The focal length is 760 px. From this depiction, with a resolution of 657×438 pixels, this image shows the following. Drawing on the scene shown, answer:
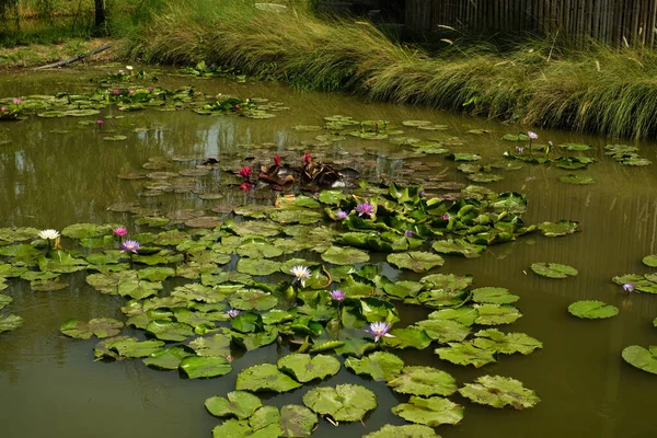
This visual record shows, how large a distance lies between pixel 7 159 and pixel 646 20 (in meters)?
5.52

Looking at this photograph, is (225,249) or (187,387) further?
(225,249)

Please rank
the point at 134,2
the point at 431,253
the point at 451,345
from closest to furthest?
1. the point at 451,345
2. the point at 431,253
3. the point at 134,2

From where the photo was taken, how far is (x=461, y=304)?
9.45 ft

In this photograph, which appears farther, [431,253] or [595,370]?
[431,253]

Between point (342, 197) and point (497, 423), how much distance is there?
7.00ft

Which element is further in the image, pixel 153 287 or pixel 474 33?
pixel 474 33

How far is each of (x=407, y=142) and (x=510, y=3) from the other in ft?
10.4

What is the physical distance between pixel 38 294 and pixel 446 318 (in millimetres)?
1606

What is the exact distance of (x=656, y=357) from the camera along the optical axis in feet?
8.26

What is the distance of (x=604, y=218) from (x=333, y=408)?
2361mm

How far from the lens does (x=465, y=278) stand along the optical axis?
3.13m

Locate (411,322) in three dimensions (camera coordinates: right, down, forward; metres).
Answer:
(0.31, 0.38, 2.81)

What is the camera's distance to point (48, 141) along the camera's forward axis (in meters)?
5.76

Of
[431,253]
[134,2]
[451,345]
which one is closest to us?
[451,345]

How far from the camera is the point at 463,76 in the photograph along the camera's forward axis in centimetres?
703

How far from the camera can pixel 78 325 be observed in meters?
2.74

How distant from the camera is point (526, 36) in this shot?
24.9 feet

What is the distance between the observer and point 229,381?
2414mm

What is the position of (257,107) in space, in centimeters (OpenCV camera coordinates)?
(-66, -104, 712)

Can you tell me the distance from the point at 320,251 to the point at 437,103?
4.12 meters

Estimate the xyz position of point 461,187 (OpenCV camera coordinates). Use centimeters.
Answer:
(79, -18, 449)

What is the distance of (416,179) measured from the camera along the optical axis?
4703mm
